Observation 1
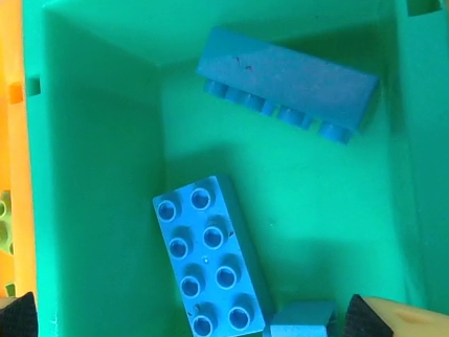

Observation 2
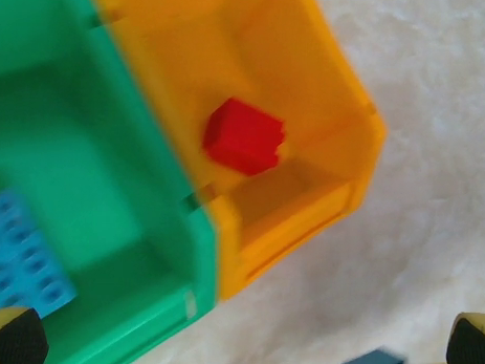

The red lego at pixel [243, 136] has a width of 0.049m.
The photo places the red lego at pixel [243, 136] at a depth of 0.247m.
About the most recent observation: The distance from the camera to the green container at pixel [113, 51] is 0.177m.
